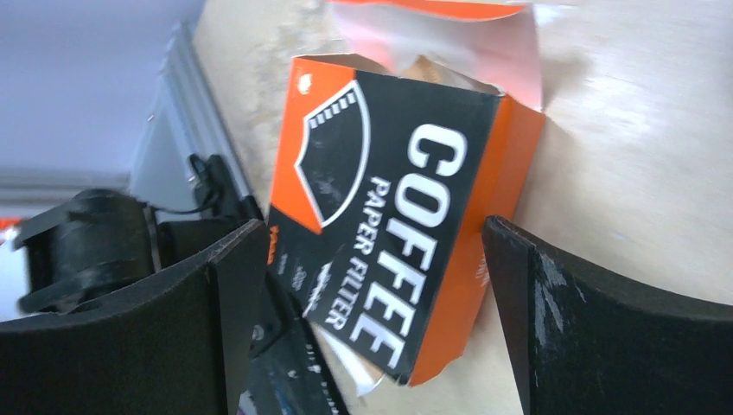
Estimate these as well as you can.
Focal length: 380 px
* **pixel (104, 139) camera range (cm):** 52.8
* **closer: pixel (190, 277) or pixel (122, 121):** pixel (190, 277)
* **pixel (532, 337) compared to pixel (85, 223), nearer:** pixel (532, 337)
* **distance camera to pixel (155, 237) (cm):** 29.5
